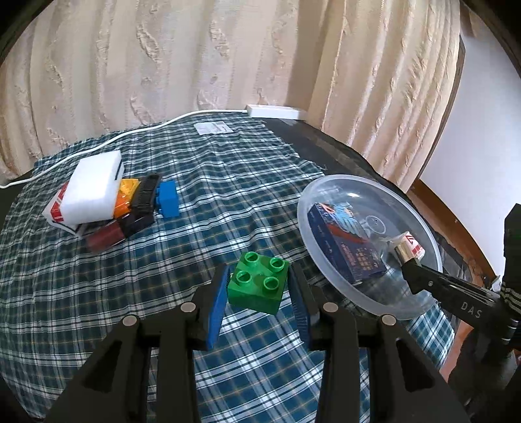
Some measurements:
**Question:** 1.8 cm: is the green toy brick @ x=256, y=287 wider than that? Yes or no?
**Answer:** yes

**Question:** Taking depth into account, what's the distance between the blue plastic brick @ x=167, y=200 and the green toy brick @ x=256, y=287? (in centimetres)
**Answer:** It's about 15.2 cm.

**Question:** Which is at a greater distance from the camera, the checked cloth or the green toy brick @ x=256, y=287?
**Answer:** The checked cloth, I'd say.

**Question:** closest to cam between the blue plastic brick @ x=167, y=200 and the large white foam block @ x=89, y=198?
**Answer:** It's the large white foam block.

